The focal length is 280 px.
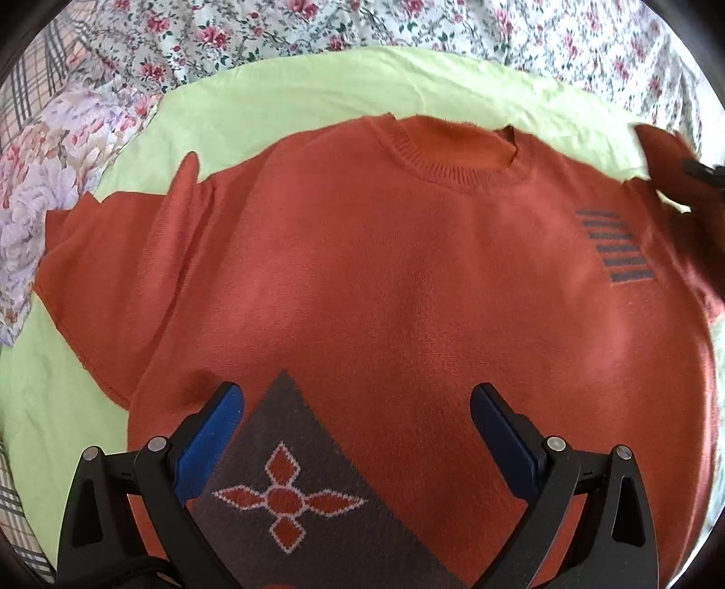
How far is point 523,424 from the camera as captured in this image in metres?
0.075

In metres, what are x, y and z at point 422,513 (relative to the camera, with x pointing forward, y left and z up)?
(0.104, -0.032, -0.100)

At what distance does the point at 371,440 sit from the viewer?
124 millimetres

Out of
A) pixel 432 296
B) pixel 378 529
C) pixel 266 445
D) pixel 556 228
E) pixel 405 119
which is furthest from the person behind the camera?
pixel 405 119

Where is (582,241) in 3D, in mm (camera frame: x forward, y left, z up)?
(176, -192, 54)

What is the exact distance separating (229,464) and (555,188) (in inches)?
13.47

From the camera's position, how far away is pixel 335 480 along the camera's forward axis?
0.114 m

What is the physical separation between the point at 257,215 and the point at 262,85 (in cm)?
26.2

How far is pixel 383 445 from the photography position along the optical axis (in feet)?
0.403

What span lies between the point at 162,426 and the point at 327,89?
1.210 feet

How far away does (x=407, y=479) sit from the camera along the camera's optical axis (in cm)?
11.3

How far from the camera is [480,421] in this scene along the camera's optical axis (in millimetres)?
96

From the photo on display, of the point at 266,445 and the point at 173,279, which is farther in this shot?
the point at 173,279

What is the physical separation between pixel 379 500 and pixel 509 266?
149 millimetres

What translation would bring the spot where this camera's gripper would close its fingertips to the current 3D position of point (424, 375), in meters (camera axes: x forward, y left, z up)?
(0.003, -0.034, -0.001)

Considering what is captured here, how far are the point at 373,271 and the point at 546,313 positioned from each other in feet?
0.358

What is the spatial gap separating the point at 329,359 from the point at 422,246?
3.36 inches

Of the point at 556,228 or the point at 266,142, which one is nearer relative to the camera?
the point at 556,228

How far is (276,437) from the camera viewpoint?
0.125m

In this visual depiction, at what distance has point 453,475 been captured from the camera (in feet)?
0.367

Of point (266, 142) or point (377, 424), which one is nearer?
point (377, 424)

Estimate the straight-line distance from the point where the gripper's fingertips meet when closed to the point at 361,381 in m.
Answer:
0.006

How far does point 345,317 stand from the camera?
14.5 centimetres

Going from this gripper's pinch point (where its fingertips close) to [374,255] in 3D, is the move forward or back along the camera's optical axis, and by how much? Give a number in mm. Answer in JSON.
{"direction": "forward", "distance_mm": 31}

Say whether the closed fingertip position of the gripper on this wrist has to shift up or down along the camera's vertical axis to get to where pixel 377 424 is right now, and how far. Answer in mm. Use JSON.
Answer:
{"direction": "down", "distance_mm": 24}

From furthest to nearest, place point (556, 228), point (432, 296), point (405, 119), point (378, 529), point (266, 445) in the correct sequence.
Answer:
point (405, 119) > point (556, 228) > point (432, 296) > point (266, 445) > point (378, 529)

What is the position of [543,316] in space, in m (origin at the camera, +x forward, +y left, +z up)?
(0.139, -0.111, -0.007)
